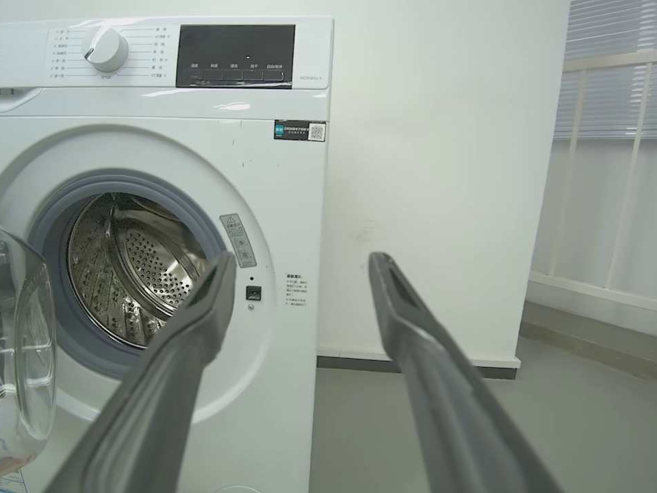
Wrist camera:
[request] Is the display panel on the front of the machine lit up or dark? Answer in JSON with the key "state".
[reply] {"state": "dark"}
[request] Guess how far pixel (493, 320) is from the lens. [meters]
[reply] Approximately 1.147 meters
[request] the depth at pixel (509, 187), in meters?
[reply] Approximately 1.055 meters
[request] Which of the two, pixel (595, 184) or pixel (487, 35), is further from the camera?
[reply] Pixel (595, 184)
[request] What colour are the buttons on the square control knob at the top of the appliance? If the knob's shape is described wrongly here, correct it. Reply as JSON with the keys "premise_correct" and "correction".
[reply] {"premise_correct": false, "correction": "The control knob is round, not square."}
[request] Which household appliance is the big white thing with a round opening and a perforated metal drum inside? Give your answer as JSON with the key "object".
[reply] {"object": "washing machine"}
